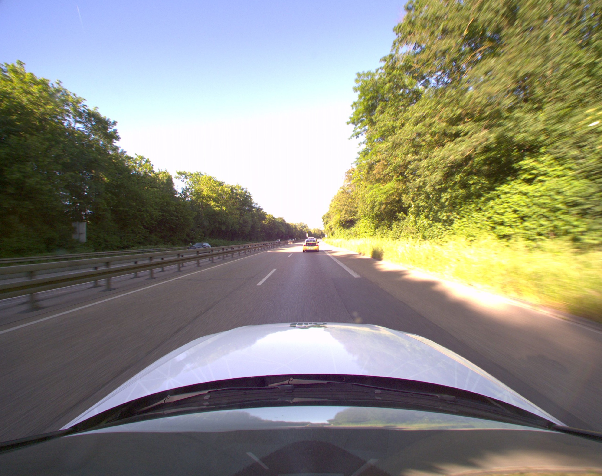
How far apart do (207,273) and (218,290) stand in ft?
11.7

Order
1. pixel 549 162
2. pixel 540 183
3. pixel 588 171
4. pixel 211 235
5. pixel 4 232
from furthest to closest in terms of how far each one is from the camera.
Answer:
1. pixel 211 235
2. pixel 4 232
3. pixel 540 183
4. pixel 549 162
5. pixel 588 171

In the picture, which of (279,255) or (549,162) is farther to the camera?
(279,255)

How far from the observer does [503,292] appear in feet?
19.2

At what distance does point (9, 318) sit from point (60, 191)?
2136 centimetres

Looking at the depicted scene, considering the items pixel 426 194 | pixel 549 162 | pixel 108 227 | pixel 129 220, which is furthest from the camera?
pixel 129 220

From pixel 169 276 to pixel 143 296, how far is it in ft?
11.2

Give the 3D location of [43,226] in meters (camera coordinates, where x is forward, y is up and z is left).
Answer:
(20.36, 0.91, 23.67)

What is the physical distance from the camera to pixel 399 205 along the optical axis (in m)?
23.8

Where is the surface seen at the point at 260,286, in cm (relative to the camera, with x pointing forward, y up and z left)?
(720, -156, 142)

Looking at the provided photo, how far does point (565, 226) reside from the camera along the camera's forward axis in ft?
24.8

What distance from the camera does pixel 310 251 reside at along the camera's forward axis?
25818 millimetres

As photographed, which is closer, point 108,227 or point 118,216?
point 108,227

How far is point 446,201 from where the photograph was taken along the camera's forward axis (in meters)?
14.0

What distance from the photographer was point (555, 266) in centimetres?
469

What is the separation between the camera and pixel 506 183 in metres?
10.2

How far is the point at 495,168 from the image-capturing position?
43.5ft

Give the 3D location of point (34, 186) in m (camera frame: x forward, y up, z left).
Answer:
(16.87, 3.75, 20.30)

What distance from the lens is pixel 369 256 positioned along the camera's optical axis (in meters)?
18.4

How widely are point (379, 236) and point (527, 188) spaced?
1899 cm

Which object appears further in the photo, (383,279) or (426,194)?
(426,194)

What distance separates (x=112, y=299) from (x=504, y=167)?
17007 millimetres

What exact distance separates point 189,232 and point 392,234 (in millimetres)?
37884
